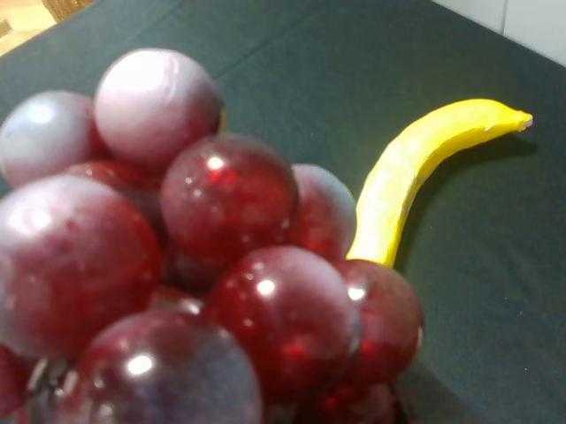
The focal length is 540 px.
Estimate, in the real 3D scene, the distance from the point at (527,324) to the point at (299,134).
215 mm

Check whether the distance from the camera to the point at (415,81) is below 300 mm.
no

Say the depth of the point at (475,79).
438 mm

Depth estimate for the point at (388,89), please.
446 mm

